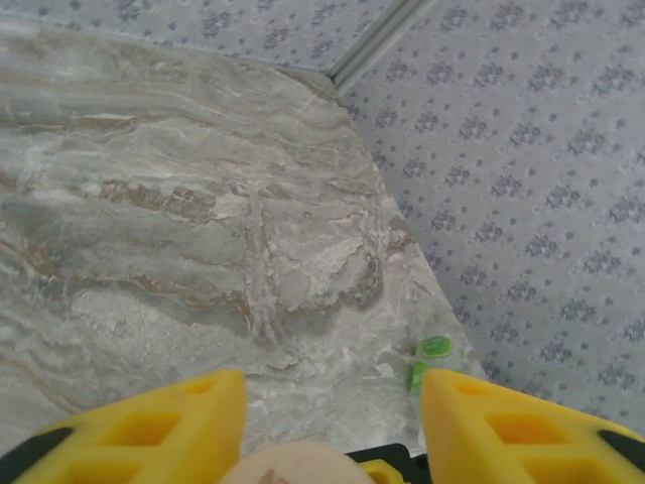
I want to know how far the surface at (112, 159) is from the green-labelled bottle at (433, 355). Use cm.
45.3 centimetres
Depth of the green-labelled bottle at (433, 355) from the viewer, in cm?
53.3 centimetres
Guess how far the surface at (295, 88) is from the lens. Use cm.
67.2 centimetres
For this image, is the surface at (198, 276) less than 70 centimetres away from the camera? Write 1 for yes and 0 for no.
1
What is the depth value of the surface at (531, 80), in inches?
23.9 inches
